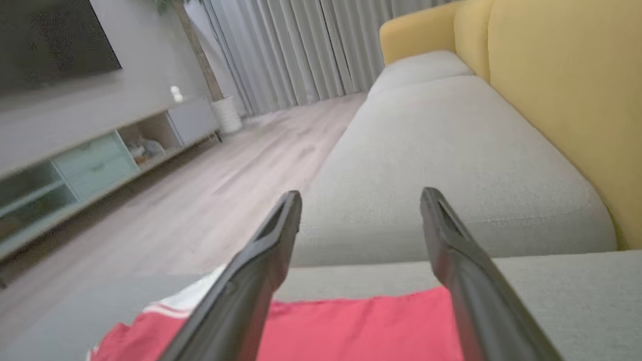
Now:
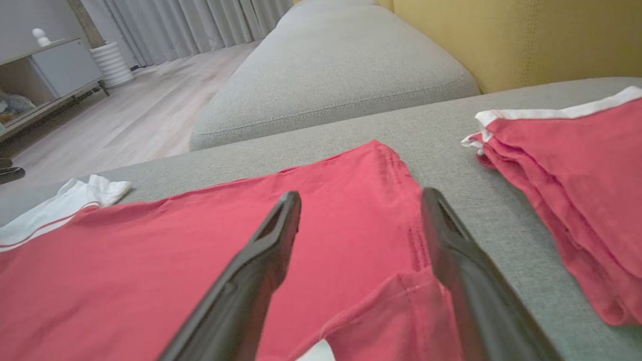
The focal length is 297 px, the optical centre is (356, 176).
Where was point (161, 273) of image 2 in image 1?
out of view
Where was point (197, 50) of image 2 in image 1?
[296, 103]
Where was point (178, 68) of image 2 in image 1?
[279, 120]
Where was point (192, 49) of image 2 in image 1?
[292, 102]
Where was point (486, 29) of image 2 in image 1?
[623, 152]
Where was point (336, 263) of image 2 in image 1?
out of view
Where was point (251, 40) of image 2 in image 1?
[343, 94]
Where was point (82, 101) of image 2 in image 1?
[200, 145]
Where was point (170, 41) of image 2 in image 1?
[274, 95]
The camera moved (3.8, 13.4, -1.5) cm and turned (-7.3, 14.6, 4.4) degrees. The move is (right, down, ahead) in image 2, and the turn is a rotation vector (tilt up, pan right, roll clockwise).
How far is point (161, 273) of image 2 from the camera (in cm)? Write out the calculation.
In image 1: out of view, so can't triangulate
Depth by eye ≈ 18.9 cm
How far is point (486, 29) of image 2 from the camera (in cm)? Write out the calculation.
In image 1: (623, 152)
Lens distortion: too large to triangulate
Depth by eye ≈ 50.3 cm
